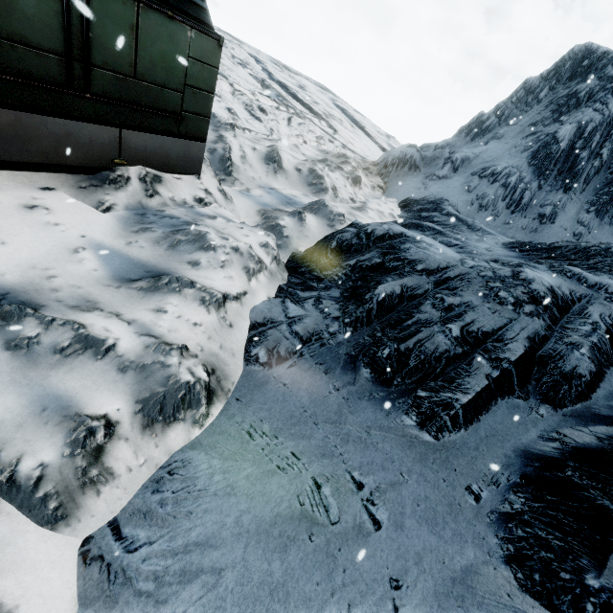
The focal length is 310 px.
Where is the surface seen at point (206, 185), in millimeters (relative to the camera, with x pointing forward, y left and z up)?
(7031, 2296, 2780)

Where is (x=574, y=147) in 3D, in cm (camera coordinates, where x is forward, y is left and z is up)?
(1480, -1293, 766)

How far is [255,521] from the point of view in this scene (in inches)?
111

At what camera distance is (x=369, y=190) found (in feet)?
52.2

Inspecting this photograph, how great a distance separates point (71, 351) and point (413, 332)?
14.1 feet

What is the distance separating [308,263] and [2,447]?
5293 millimetres

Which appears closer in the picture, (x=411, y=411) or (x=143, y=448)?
(x=143, y=448)

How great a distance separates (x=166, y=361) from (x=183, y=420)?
0.66m

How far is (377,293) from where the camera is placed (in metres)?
5.19

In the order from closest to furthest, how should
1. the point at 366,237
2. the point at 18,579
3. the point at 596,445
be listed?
the point at 18,579, the point at 596,445, the point at 366,237

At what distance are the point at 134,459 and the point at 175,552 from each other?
875 millimetres

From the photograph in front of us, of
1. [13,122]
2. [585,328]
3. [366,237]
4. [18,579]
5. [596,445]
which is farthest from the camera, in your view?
[366,237]

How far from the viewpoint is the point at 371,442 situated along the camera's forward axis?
3613 mm

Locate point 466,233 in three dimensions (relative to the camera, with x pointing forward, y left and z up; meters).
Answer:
(12.17, -6.37, 2.91)

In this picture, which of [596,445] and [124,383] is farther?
[596,445]

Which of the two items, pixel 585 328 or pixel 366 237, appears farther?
pixel 366 237

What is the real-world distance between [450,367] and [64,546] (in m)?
4.52

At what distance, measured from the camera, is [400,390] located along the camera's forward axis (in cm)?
418

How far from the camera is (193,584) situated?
94.7 inches

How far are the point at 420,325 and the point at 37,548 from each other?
4858 mm

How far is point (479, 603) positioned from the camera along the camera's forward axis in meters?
2.62

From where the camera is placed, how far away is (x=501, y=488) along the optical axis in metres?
3.39

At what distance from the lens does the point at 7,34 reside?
12.4 feet
